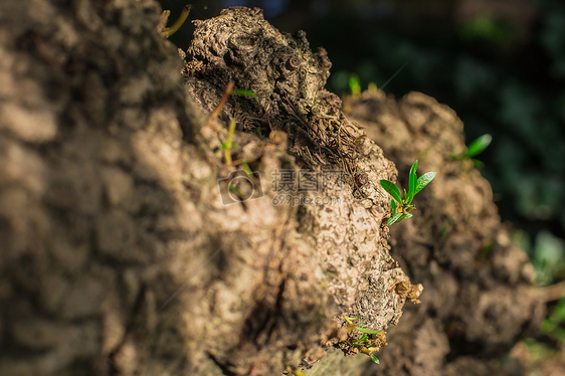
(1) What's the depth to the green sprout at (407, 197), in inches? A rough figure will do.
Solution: about 8in
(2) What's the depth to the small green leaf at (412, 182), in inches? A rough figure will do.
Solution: about 8in
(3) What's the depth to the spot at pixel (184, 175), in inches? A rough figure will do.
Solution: about 6in
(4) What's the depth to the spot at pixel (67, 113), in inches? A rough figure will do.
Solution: about 5in
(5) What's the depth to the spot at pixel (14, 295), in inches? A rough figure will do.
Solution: about 5in
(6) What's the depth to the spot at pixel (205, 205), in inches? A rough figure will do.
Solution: about 6in
